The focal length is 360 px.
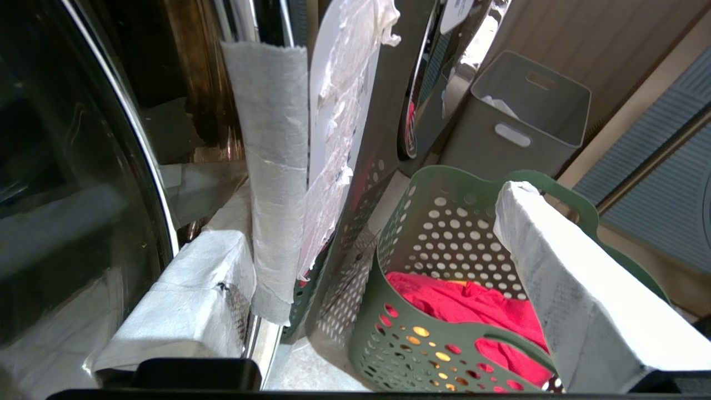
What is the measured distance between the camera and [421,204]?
1.853ft

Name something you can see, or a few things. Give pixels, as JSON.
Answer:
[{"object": "plain grey bin", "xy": [533, 105]}]
